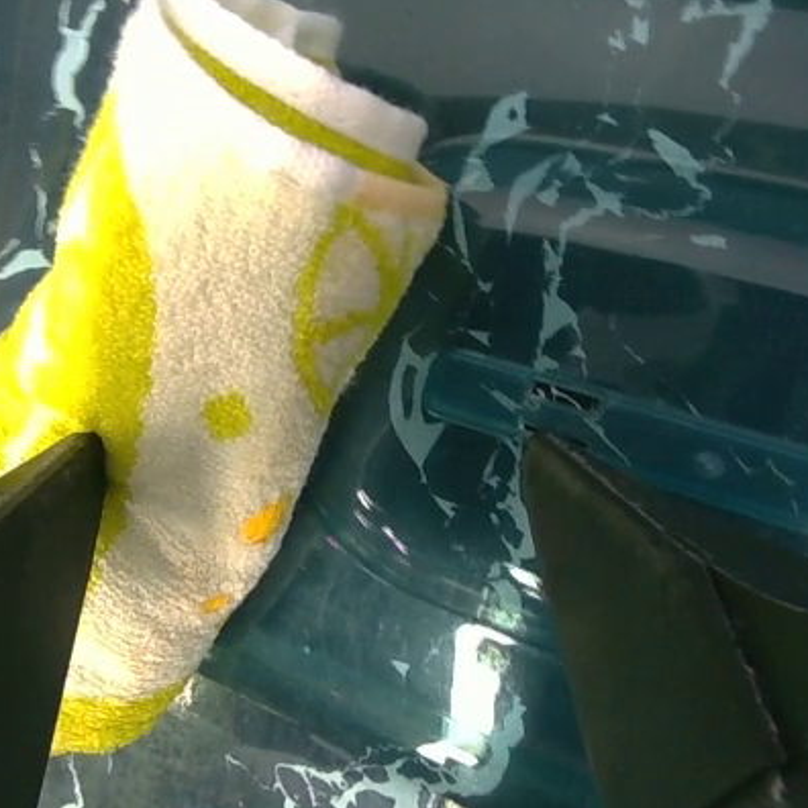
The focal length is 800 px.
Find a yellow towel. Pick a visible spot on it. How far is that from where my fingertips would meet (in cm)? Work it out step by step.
Where the fingertips would meet: at (312, 451), depth ≈ 14.9 cm
Yellow towel: at (254, 211), depth ≈ 12.6 cm
Ahead = object depth - fingertip depth = 12.6 - 14.9 = -2.3 cm
Right of the fingertips ≈ -0.9 cm
Down from the fingertips ≈ -4.1 cm
Distance = sqrt(ahead^2 + right^2 + down^2) = sqrt((-2.3)^2 + (-0.9)^2 + (-4.1)^2) = 4.8 cm
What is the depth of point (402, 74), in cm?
16.4
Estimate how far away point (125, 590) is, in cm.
15.3
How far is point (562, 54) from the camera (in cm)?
15.3
